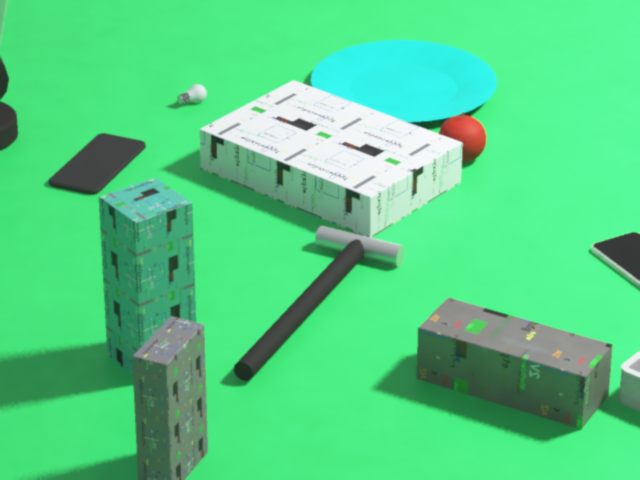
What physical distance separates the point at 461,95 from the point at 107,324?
790 mm

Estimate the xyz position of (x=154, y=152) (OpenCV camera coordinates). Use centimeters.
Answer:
(-22.1, -11.7, 299.8)

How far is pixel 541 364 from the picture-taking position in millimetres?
2429

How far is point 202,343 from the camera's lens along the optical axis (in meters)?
2.328

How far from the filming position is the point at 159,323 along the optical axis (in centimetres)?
249.7

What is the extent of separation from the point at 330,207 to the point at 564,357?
0.490 meters

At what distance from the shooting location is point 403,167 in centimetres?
283.6

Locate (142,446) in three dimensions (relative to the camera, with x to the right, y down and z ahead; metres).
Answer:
(-0.184, 0.214, 2.321)

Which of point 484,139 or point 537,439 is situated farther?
point 484,139

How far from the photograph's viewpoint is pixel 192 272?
98.30 inches

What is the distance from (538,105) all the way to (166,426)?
1018 mm

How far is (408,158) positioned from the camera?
9.373 feet

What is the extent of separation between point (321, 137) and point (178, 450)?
693 mm

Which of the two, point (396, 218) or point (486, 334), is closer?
point (486, 334)

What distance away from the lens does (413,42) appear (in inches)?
128.30

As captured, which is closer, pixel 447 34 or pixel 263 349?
pixel 263 349

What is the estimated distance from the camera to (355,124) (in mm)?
2939
